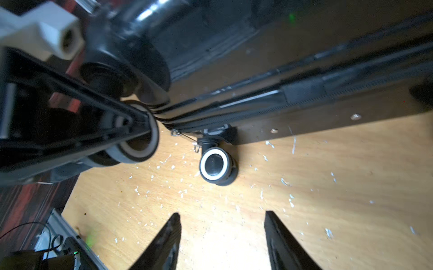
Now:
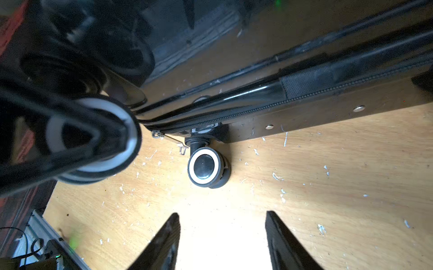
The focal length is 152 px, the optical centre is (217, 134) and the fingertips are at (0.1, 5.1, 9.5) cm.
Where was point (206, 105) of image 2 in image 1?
[218, 107]
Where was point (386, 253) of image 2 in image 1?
[393, 258]
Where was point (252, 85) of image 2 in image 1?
[258, 92]
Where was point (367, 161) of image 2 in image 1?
[373, 169]
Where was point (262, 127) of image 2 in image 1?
[268, 131]
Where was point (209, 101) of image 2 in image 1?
[220, 104]
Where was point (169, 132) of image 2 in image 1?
[185, 132]
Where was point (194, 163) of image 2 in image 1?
[205, 161]
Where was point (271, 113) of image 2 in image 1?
[274, 117]
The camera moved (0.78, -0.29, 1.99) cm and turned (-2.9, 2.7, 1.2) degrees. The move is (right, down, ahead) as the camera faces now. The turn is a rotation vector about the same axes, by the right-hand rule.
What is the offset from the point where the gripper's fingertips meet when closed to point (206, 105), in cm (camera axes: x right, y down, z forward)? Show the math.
In image 1: (218, 107)
Lens distortion: small
Corrected for the turn = (218, 107) rotated by (2.9, -2.7, -1.2) degrees = (210, 99)
Shift in y = 99 - 105 = -6 px, too small to triangulate
Depth by eye ~ 14.1 cm
Right of the camera ~ -1.0 cm
Down from the camera ~ -2.5 cm
From the fingertips = (right, down, depth) - fingertips = (-1.0, -2.5, 14.1) - (0.1, 5.1, 9.5) = (-1.1, -7.6, 4.6) cm
Between the fingers? no
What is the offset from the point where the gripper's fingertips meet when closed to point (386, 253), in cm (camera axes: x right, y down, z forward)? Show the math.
In image 1: (393, 258)
Lens distortion: small
Corrected for the turn = (393, 258) rotated by (2.9, -2.7, -1.2) degrees = (373, 237)
Shift in y = 237 - 253 = -16 px
Pixels from centre = 237 - 134 = 103 px
Depth = (focal length * move down - pixels from centre * move ahead) / shift = (152 * (-0.29) - 103 * 1.99) / (-16) = (-44.08 - 204.97) / (-16) = -249.05 / (-16) = 15.6 cm
Right of the camera ~ 17.5 cm
Down from the camera ~ 11.5 cm
From the fingertips = (right, down, depth) - fingertips = (17.5, 11.5, 15.6) - (0.1, 5.1, 9.5) = (17.4, 6.4, 6.1) cm
Between the fingers? no
